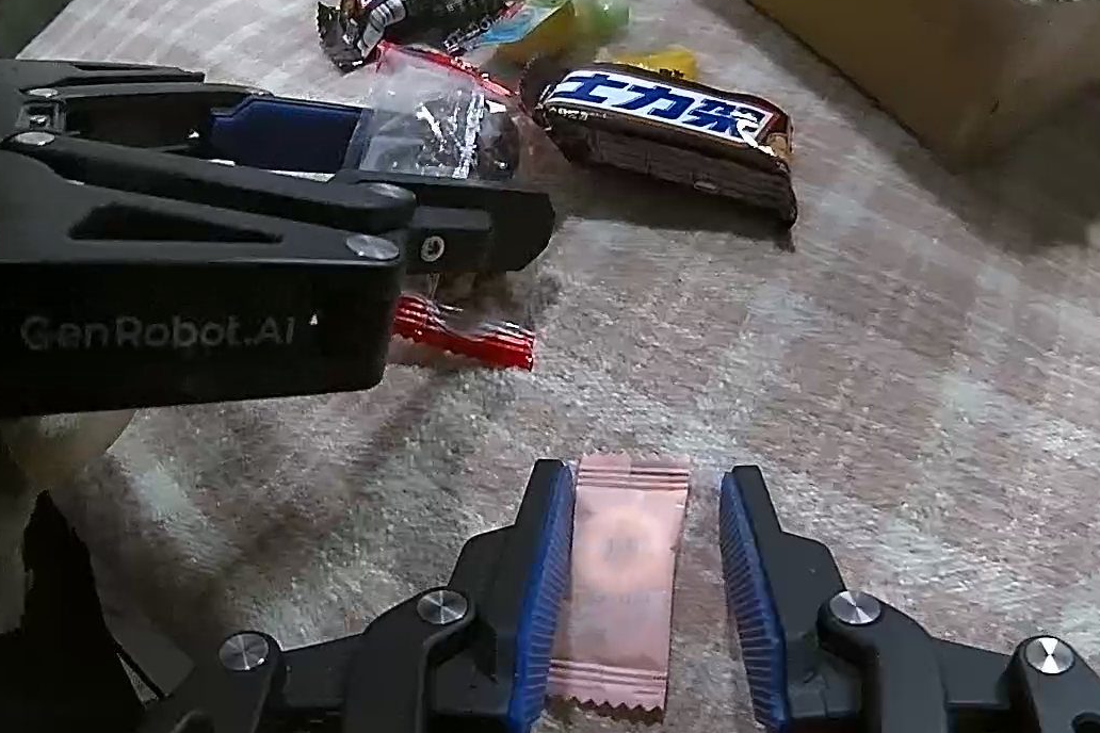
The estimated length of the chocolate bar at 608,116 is 6.1 centimetres.
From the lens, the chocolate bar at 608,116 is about 14.9 centimetres away.
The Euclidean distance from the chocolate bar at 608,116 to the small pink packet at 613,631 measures 11.1 centimetres.
